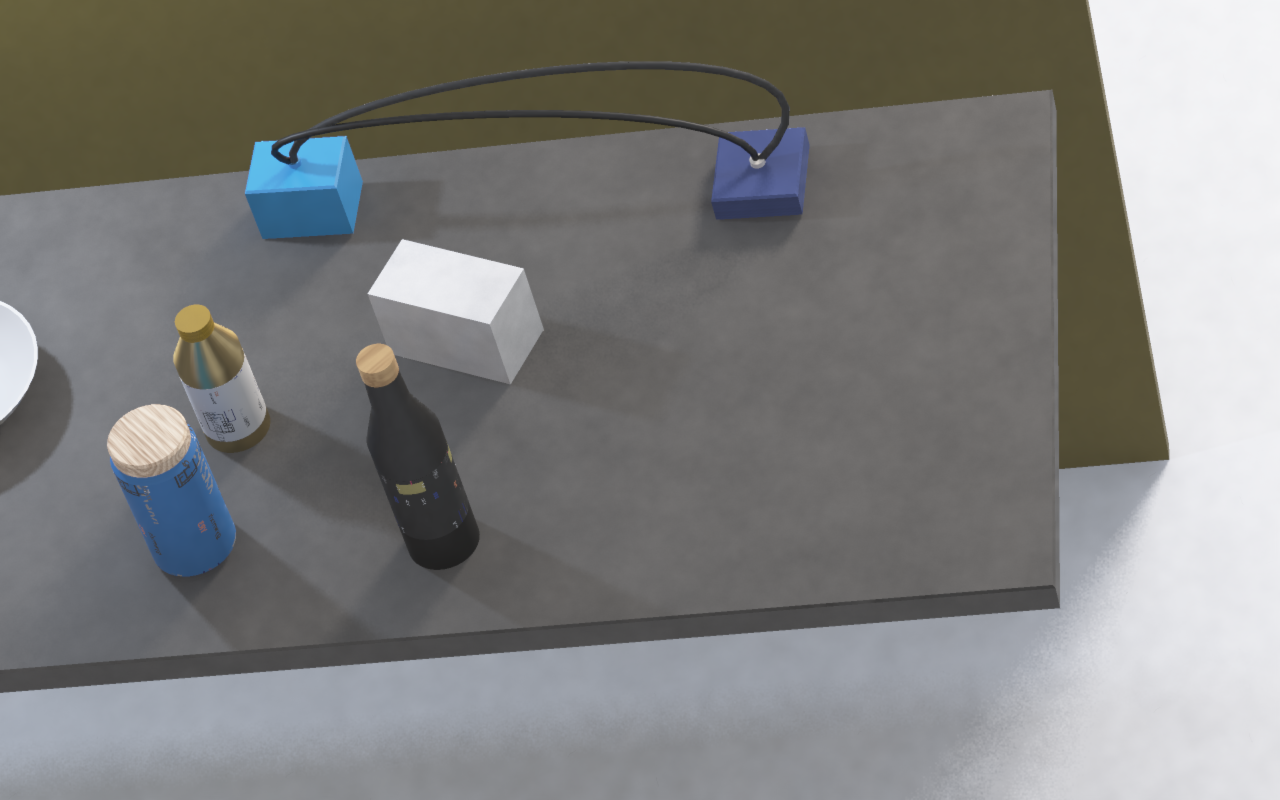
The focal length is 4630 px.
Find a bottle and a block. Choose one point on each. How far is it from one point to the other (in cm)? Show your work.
Bottle: at (219, 382), depth: about 379.7 cm
Block: at (456, 311), depth: about 380.8 cm
Offset across the image: about 20.2 cm
Depth offset = 380.8 - 379.7 = 1.1 cm
Straight-line distance = sqrt(offset across the image^2 + depth offset^2) = sqrt(20.2^2 + 1.1^2) = 20.2 cm
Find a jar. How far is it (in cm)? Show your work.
Pixel: (171, 490)
Edges: (130, 508), (210, 472)
Apparent size = sqrt((210 - 130)^2 + (508 - 472)^2) = 88 px
True size: about 7.0 cm
Depth = focal length * true size / apparent size = 4630 * 7.0 / 88 = 368.3 cm
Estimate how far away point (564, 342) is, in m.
3.87
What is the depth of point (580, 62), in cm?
433.5
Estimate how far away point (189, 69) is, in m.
4.37
